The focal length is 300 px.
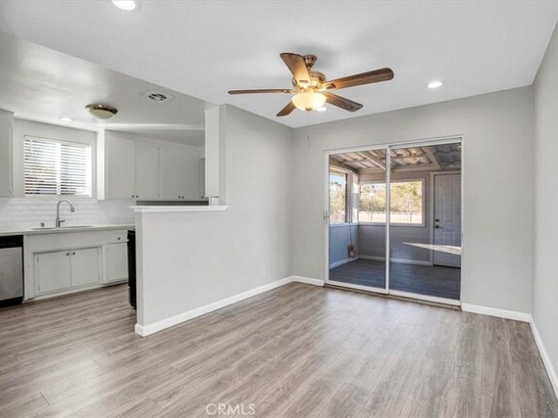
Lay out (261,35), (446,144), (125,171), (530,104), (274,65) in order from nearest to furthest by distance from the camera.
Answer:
(261,35), (274,65), (530,104), (446,144), (125,171)

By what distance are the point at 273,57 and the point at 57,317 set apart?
146 inches

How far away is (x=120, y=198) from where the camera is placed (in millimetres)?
5267

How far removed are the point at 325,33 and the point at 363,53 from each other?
492mm

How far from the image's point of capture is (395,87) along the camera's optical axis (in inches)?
133

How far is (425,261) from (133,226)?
15.6 ft

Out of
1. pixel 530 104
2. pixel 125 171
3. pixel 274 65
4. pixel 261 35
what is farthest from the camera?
pixel 125 171

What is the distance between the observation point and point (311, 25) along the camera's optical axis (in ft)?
7.19

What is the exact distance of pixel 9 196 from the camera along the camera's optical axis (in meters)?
4.15

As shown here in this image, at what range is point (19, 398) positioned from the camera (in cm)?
196

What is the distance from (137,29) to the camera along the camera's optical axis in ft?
7.23

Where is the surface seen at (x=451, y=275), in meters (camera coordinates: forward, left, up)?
(4.33, -2.44, -0.95)

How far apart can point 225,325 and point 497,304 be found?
3095 millimetres

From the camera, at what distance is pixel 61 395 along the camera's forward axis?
2.00 m

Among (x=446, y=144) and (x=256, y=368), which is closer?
(x=256, y=368)

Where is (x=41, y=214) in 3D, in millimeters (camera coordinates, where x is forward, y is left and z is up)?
(4650, 3741, -95)

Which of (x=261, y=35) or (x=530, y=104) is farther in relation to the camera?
(x=530, y=104)

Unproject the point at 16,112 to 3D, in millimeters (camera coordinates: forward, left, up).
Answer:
(4074, 3637, 1341)

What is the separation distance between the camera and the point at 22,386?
2106 millimetres

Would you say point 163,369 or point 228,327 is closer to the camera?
point 163,369

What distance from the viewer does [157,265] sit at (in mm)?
3100

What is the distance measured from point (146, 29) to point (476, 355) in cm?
373

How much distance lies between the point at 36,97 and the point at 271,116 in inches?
114
